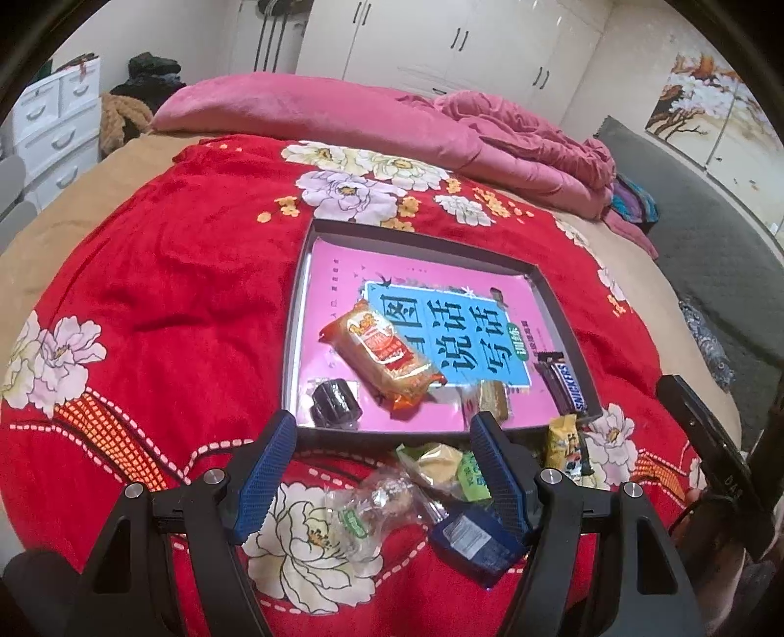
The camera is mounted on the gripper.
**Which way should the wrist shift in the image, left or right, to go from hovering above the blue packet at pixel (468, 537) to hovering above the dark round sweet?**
Left

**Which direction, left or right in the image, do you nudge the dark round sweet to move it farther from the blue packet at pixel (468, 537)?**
Left

